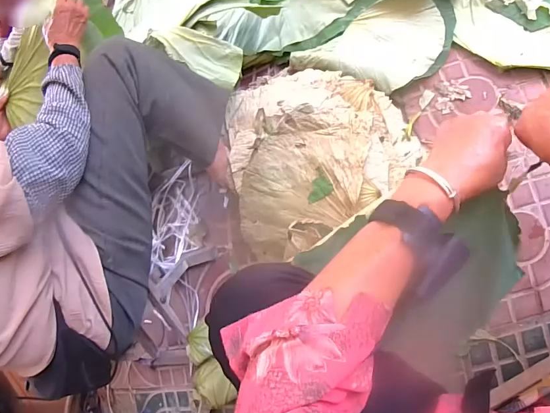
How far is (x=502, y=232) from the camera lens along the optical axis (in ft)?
1.345

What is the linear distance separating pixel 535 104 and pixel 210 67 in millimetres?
661

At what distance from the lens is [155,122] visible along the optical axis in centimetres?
68.2

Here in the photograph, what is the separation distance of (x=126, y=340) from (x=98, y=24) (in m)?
0.567

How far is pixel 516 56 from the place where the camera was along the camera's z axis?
659mm

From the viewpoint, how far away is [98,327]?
583 mm

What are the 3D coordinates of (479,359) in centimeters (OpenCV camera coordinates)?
(33.3, 26.7, 59.0)

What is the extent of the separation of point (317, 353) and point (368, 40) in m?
0.743

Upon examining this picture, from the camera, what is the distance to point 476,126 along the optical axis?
32.8 cm

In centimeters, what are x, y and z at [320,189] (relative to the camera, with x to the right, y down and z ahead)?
(8.5, -3.1, 76.0)

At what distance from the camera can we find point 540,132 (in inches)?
11.19

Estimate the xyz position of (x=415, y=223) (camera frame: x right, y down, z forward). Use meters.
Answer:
(0.109, 0.013, 0.302)

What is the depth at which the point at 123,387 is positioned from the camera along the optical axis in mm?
998

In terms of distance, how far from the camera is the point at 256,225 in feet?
2.742

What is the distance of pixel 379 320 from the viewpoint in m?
0.295
